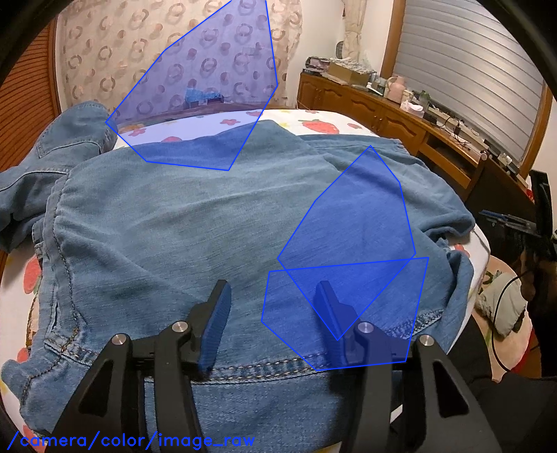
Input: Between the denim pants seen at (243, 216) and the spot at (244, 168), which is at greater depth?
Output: The spot at (244, 168).
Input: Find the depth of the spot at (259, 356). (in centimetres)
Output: 8.8cm.
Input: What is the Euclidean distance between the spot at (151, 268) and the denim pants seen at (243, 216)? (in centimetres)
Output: 6.8cm.
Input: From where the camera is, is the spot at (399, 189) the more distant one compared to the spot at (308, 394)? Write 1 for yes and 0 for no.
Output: 1
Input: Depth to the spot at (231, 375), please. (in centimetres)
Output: 7.8cm.
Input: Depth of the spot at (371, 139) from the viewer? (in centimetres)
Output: 34.0cm.
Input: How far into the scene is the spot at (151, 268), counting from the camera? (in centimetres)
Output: 10.7cm.
